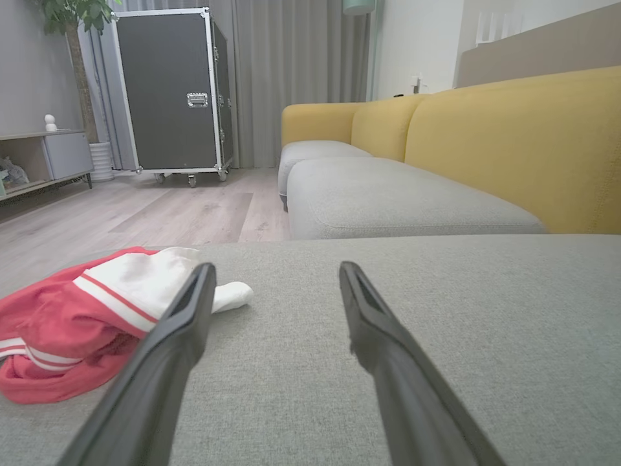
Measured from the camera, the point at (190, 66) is 8 feet away.
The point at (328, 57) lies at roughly 11 feet from the camera.
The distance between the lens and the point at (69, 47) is 8 feet.
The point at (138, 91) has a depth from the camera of 8 feet.
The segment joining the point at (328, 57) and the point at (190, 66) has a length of 6 feet.
